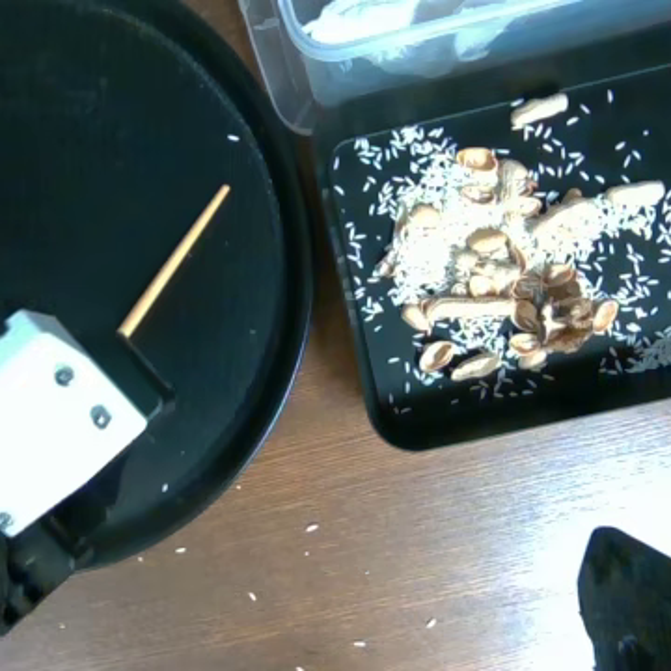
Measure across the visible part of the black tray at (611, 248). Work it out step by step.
True size ~ 20.1 cm
Edges: (570, 51), (643, 401)
Size in the image = sqrt((643 - 570)**2 + (401 - 51)**2) = 358 px
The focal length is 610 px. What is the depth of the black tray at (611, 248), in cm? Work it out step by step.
Distance from the camera = focal length * true size / size in the image = 610 * 20.1 / 358 = 34.2 cm
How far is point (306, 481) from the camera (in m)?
0.362
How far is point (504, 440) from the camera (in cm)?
35.5
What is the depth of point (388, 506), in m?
0.360
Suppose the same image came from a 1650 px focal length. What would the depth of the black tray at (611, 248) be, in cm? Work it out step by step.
Distance from the camera = focal length * true size / size in the image = 1650 * 20.1 / 358 = 92.6 cm
